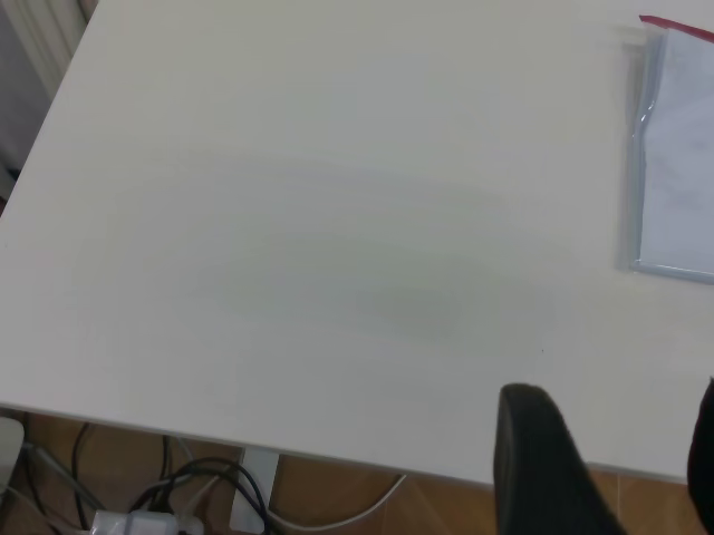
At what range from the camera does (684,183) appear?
0.554 meters

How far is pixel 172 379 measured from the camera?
0.464m

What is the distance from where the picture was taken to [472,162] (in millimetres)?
553

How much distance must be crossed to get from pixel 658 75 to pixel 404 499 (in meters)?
1.002

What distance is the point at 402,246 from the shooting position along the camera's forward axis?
0.517 meters

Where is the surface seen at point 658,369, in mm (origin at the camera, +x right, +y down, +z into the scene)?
(207, 66, 485)

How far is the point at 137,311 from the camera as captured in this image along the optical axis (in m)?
0.484

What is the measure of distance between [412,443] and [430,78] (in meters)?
0.311

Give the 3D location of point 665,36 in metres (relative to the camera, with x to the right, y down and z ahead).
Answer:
(0.263, -0.210, 0.603)

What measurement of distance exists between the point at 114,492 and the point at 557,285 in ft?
3.695

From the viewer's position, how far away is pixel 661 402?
47.5cm

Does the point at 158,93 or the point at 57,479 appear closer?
the point at 158,93

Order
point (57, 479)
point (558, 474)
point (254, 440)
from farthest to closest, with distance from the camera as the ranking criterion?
point (57, 479)
point (254, 440)
point (558, 474)

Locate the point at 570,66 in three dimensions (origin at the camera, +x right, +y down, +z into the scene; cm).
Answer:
(17.9, -18.2, 59.8)

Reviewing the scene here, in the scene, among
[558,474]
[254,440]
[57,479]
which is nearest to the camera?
[558,474]

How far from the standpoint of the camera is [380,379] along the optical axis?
47.1cm

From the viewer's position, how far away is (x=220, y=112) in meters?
0.563

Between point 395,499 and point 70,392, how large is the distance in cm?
100.7

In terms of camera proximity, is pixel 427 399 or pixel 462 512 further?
pixel 462 512

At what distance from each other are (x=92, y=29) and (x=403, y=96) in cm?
27.4

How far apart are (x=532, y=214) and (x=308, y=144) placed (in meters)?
0.187

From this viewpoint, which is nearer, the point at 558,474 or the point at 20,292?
the point at 558,474

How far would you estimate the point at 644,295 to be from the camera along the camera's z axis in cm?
50.9
